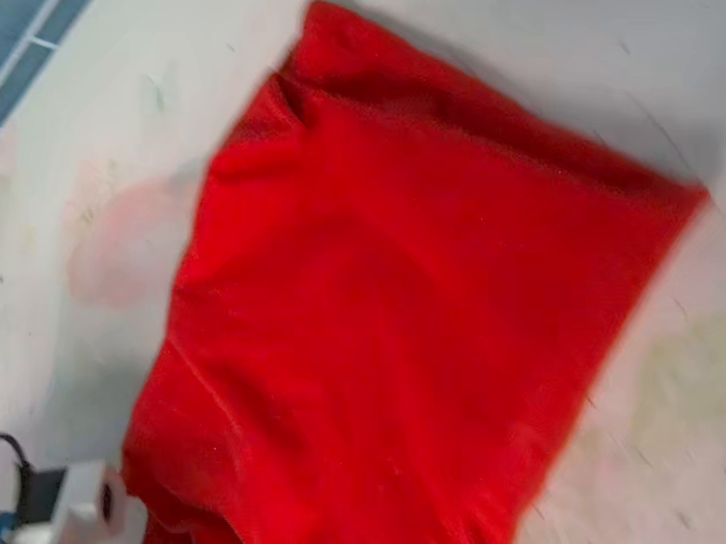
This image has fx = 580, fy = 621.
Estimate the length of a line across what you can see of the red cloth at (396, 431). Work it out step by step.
Actual size ~ 20.9 cm
Edge pixels: (170, 306), (529, 505)
Size in the image = sqrt((529 - 170)**2 + (505 - 306)**2) = 410 px
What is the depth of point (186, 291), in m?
0.338
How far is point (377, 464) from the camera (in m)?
0.253
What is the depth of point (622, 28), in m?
0.213
